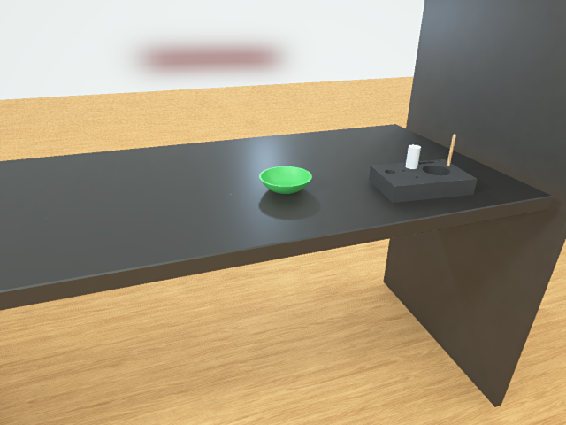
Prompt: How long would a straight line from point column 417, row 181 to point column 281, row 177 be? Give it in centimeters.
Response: 26 centimetres.

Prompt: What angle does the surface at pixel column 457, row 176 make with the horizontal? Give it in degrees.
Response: 2 deg.

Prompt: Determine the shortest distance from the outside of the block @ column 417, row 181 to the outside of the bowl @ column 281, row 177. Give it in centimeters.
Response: 12 centimetres.

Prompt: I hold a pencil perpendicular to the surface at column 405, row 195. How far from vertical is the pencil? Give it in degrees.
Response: 90 deg.

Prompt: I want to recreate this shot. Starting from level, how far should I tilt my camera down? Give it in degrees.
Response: 28 deg.

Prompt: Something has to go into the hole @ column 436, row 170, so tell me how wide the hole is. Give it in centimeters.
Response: 5 centimetres.

